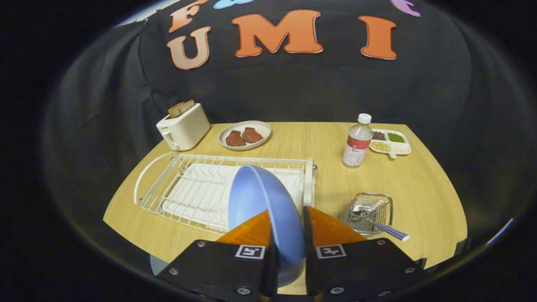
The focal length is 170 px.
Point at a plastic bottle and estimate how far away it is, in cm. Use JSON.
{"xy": [360, 135], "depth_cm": 39.2}
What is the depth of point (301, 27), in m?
0.446
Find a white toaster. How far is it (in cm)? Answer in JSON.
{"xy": [183, 130], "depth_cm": 52.9}
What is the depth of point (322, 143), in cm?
56.9
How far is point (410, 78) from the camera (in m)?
0.501
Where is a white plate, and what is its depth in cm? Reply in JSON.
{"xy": [257, 125], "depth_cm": 66.8}
